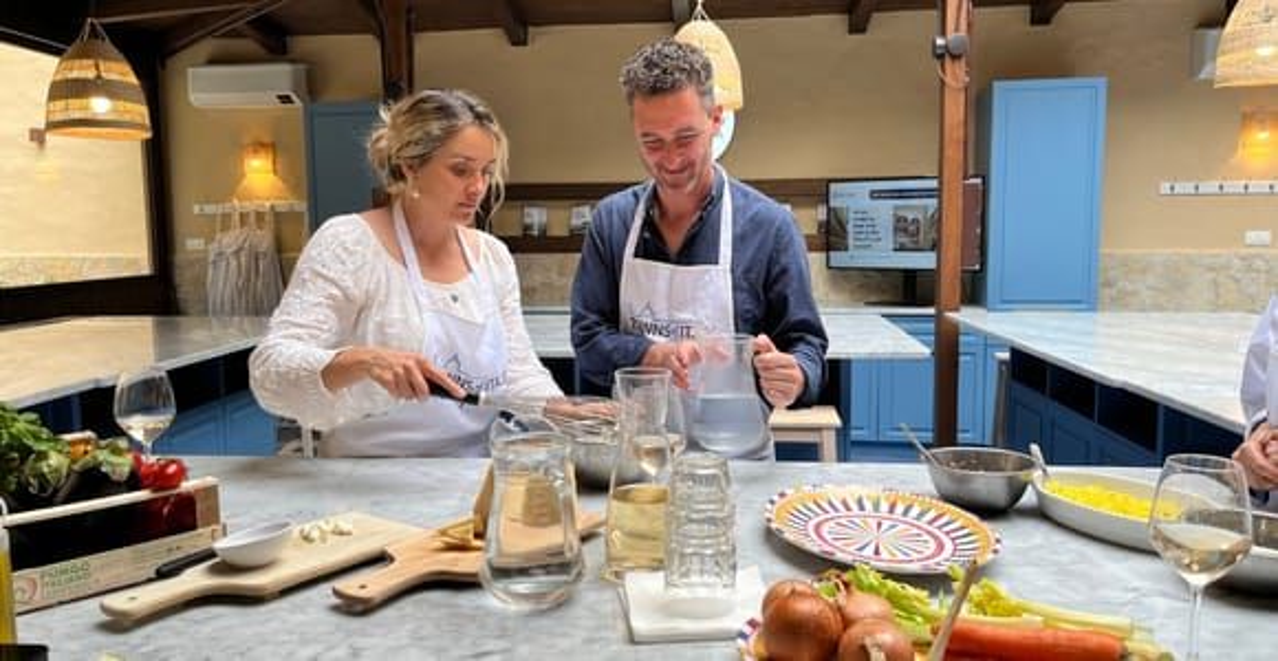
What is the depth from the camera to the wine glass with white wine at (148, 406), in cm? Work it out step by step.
Edges: (147, 366), (147, 458)
Physical size across the line of sight ≈ 14.8 cm
Apparent size = 458 − 366 = 92 px
Focal length ≈ 870 px
Depth = focal length × physical size / apparent size = 870 × 14.8 / 92 = 140.0 cm
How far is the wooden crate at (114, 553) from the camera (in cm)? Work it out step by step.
Edges: (12, 566), (224, 525)
Physical size across the line of sight ≈ 25.6 cm
Apparent size = √((224 − 12)² + (566 − 525)²) = 216 px
Depth = focal length × physical size / apparent size = 870 × 25.6 / 216 = 103.1 cm
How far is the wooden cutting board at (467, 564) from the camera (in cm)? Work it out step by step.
Edges: (337, 605), (598, 513)
Physical size across the line of sight ≈ 33.2 cm
Apparent size = √((598 − 337)² + (605 − 513)²) = 277 px
Depth = focal length × physical size / apparent size = 870 × 33.2 / 277 = 104.3 cm
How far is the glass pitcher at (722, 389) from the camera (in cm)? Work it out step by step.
Edges: (720, 334), (731, 458)
Physical size across the line of sight ≈ 19.3 cm
Apparent size = √((731 − 720)² + (458 − 334)²) = 124 px
Depth = focal length × physical size / apparent size = 870 × 19.3 / 124 = 135.4 cm
